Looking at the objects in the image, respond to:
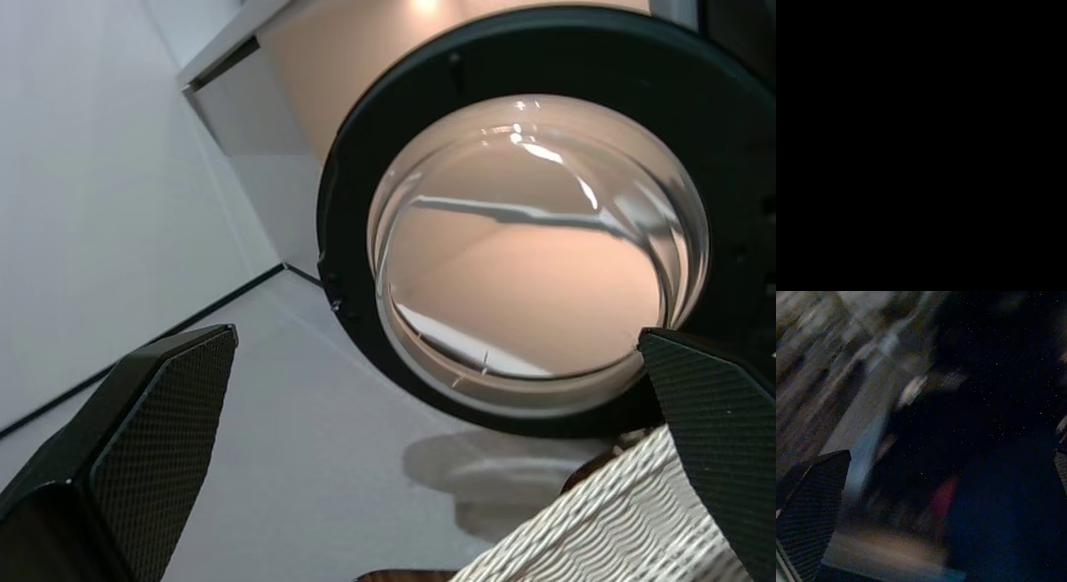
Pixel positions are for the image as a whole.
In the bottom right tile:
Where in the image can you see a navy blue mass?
(1005,534)

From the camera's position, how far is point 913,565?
223 millimetres

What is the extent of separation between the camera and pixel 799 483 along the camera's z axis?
76 mm

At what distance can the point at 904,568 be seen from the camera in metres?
0.219

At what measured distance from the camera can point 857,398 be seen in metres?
0.356

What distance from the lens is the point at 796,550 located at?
0.235ft

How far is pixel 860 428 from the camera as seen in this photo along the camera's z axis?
13.40 inches
